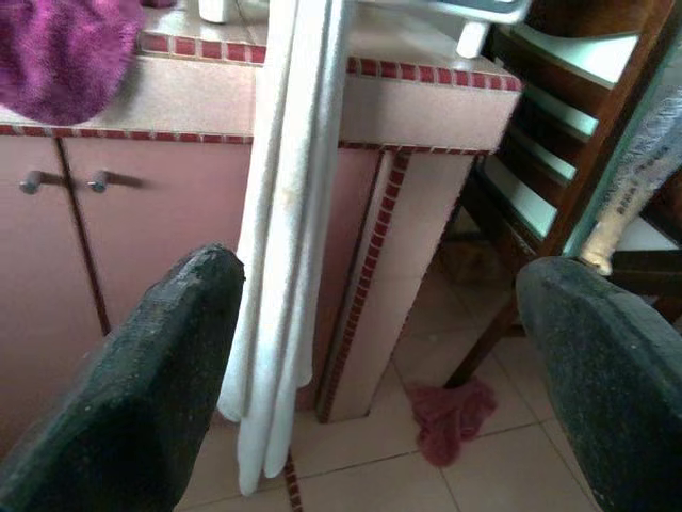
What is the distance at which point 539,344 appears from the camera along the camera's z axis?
9.0 cm

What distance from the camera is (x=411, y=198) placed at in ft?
1.782

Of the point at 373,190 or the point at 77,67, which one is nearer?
the point at 77,67

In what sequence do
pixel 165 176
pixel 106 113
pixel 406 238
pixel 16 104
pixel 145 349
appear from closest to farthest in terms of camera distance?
pixel 145 349
pixel 16 104
pixel 106 113
pixel 165 176
pixel 406 238

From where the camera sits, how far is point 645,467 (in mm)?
63

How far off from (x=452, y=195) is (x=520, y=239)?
27.1 cm

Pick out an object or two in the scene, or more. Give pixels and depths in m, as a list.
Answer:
- small red rag (448,410): 1.032 m

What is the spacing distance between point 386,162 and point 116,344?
0.469 m

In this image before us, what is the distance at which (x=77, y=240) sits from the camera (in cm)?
45.3

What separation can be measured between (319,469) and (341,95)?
786 mm

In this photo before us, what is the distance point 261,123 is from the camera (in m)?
0.350

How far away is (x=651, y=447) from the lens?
2.41 inches

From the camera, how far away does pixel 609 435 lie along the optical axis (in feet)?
0.227

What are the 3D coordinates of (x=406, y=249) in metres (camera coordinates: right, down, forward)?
(0.097, -0.003, 0.608)

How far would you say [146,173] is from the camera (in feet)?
1.362

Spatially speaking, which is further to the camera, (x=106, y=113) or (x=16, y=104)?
(x=106, y=113)

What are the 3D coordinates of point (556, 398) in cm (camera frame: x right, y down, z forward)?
(4.3, 2.9, 8.3)

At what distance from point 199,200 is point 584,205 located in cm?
53.0
